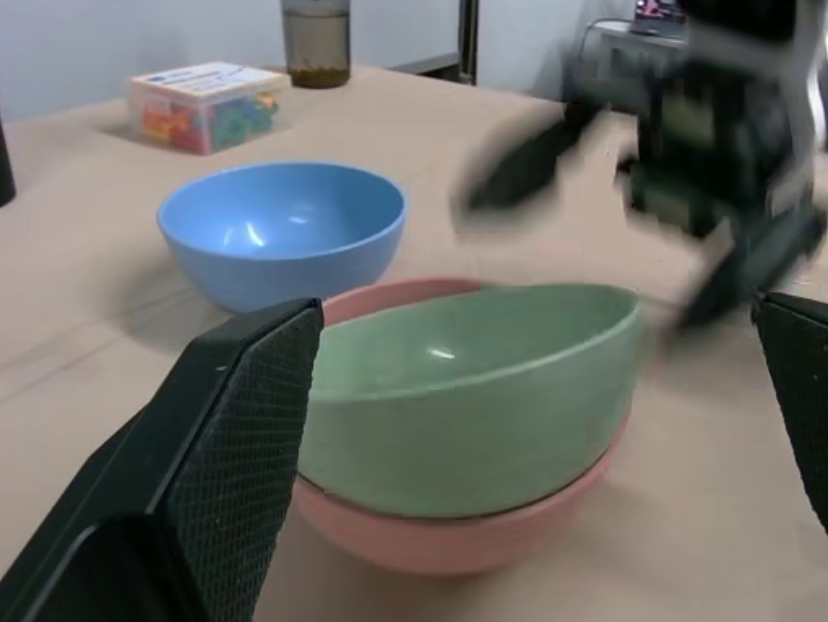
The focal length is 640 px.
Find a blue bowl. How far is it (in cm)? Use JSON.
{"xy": [270, 234], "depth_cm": 42.7}
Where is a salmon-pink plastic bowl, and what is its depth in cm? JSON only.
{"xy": [439, 548], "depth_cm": 18.5}
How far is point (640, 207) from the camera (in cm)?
24.3
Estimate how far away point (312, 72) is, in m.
0.830
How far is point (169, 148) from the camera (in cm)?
62.4
